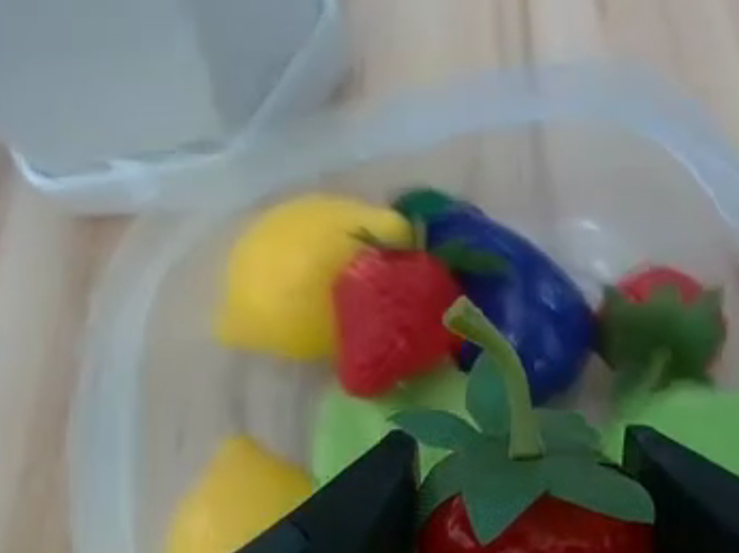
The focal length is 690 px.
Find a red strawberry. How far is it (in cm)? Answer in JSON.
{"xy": [398, 289], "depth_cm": 14.8}
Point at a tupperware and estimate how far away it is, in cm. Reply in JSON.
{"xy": [588, 159], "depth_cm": 22.6}
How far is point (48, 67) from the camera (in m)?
0.183
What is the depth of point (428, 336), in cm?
15.1
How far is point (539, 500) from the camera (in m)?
0.084
